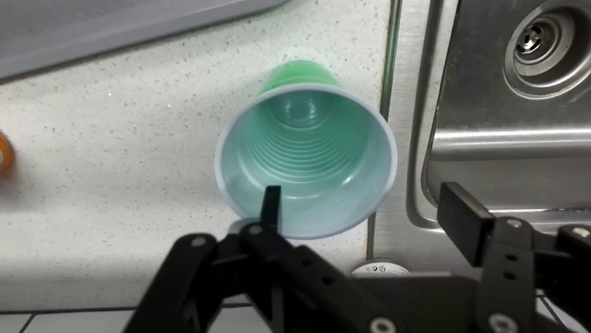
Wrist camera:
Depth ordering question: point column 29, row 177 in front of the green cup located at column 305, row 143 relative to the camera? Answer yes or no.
no

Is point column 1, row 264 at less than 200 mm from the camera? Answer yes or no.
no

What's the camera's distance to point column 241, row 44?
~25.3 cm

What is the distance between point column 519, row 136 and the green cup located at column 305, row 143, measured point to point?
~31.6 cm

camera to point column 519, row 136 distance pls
~41.8 cm

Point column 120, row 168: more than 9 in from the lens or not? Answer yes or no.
yes

